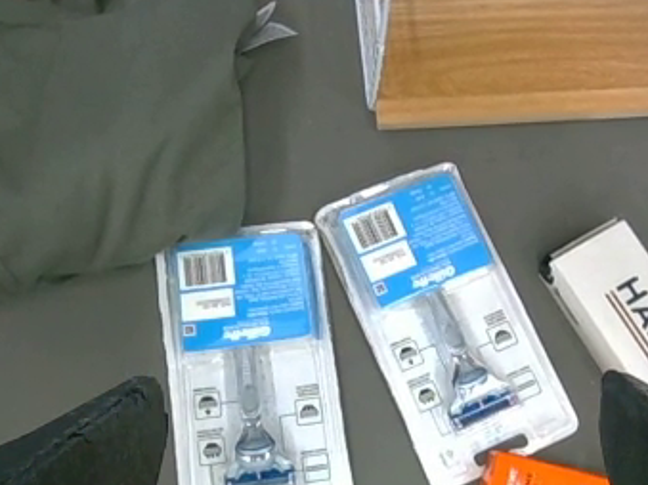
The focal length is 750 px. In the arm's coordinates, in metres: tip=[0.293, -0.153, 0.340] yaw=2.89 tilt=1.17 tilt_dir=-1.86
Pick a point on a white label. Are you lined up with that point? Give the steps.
White label: pixel (209, 304)
Spot straight below the gripper: (336, 480)
Gap right in the picture: about -0.081 m
Gap up in the picture: about 0.104 m
Picture right, in the arm's axes = (cos(yaw), sin(yaw)) = (cos(2.89), sin(2.89)) = (-0.969, 0.249)
Picture up, in the arm's axes = (-sin(yaw), cos(yaw)) = (-0.249, -0.969)
Move = gap right * picture right + gap up * picture up = -0.081 * (-0.969, 0.249) + 0.104 * (-0.249, -0.969) = (0.053, -0.121) m
Target = tip + move = (0.293, -0.153) + (0.053, -0.121) = (0.346, -0.274) m
Length of the move = sqrt(0.053^2 + (-0.121)^2) = 0.132 m
Lined up (within 0.02 m)? 0.132 >= 0.02, so no
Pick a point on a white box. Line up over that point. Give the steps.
White box: pixel (635, 325)
Spot straight below the gripper: (336, 480)
Gap right in the picture: about 0.181 m
Gap up in the picture: about 0.093 m
Picture right, in the arm's axes = (cos(yaw), sin(yaw)) = (cos(2.89), sin(2.89)) = (-0.969, 0.249)
Picture up, in the arm's axes = (-sin(yaw), cos(yaw)) = (-0.249, -0.969)
Move = gap right * picture right + gap up * picture up = 0.181 * (-0.969, 0.249) + 0.093 * (-0.249, -0.969) = (-0.199, -0.045) m
Target = tip + move = (0.293, -0.153) + (-0.199, -0.045) = (0.094, -0.198) m
Length of the move = sqrt((-0.199)^2 + (-0.045)^2) = 0.204 m
Lined up to begin with (within 0.02 m)? 0.204 >= 0.02, so no
